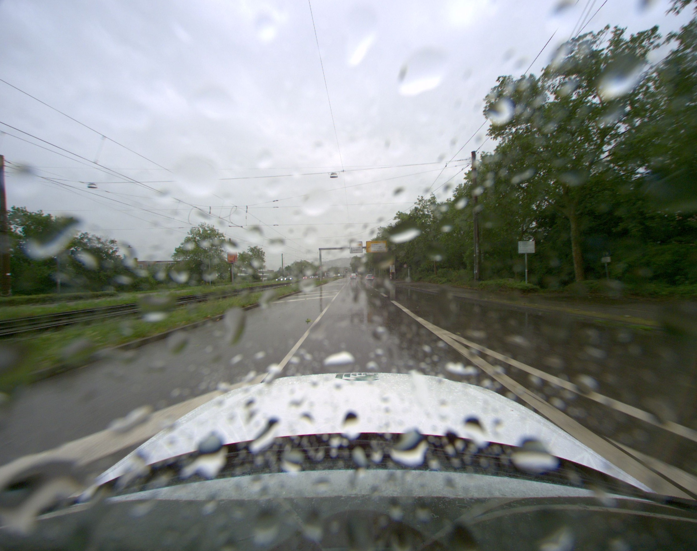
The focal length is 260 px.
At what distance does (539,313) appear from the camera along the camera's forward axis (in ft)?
33.1

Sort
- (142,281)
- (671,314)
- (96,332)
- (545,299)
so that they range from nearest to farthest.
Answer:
(96,332)
(671,314)
(545,299)
(142,281)

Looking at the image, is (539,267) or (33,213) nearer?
(539,267)

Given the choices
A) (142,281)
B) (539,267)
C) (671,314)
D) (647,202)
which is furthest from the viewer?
(142,281)

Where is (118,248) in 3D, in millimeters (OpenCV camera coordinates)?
(-36071, -3808, 40121)

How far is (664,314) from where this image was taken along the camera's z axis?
8.57 m

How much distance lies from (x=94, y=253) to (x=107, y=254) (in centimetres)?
140

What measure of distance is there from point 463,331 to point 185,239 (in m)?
60.6

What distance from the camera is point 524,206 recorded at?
79.1 feet

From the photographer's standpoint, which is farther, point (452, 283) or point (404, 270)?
point (404, 270)

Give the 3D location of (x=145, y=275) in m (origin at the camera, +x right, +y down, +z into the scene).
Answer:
(-37.17, 0.26, 46.60)

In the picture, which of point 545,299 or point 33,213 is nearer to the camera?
point 545,299

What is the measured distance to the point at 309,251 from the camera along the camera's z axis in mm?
45888

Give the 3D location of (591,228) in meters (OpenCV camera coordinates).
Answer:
(23.24, -4.43, 25.48)

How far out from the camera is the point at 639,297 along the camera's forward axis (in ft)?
45.3

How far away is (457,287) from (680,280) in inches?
492

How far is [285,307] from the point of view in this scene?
40.4 feet

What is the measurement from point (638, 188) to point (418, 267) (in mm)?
28403

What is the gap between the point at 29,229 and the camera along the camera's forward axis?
119ft

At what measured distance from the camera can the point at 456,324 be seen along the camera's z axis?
25.5 ft

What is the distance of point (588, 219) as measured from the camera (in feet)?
68.8

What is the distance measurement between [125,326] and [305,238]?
132 ft

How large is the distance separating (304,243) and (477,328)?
40806mm
